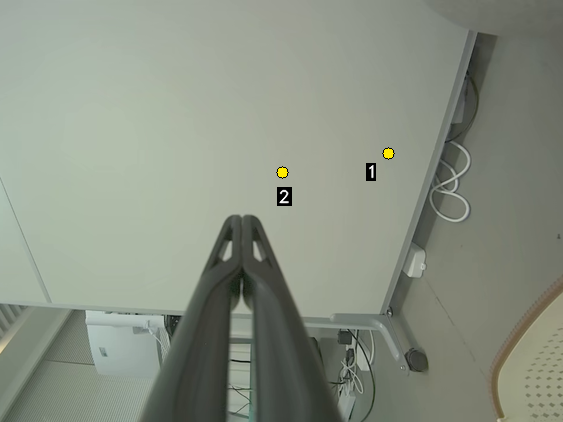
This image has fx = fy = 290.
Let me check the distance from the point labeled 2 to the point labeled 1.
0.262 meters.
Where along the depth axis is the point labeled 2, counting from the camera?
0.745 meters.
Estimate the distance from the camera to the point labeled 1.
0.743 meters.
